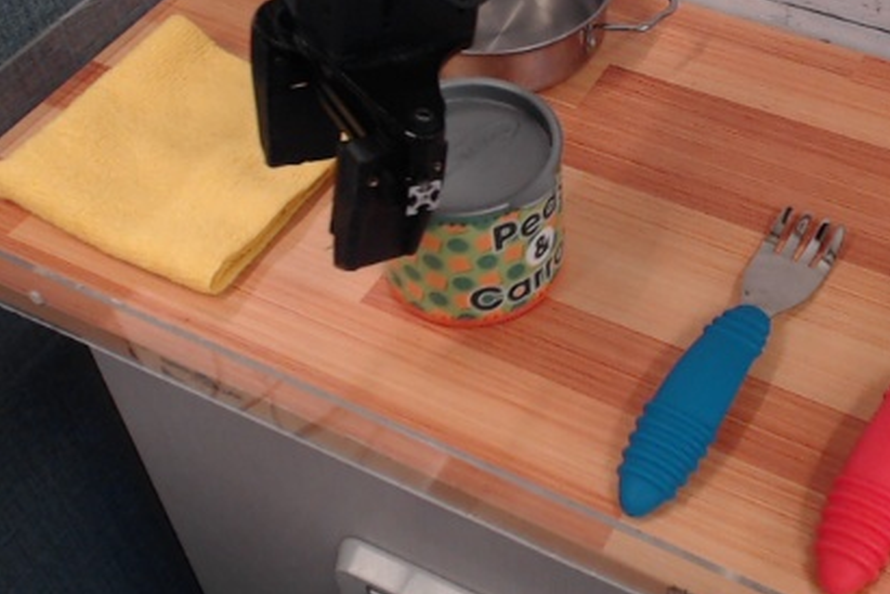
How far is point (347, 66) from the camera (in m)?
0.368
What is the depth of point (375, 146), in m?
0.365
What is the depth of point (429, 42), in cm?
38.3
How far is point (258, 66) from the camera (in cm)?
41.1
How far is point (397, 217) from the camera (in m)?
0.395
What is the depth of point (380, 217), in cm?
39.1
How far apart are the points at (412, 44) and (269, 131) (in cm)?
7.2
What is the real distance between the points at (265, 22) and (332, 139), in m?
0.052
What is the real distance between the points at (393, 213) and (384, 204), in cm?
1.8
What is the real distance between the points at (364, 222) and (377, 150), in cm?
2.4
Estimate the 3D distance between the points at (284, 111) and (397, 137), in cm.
7.4
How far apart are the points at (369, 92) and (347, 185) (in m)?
0.029
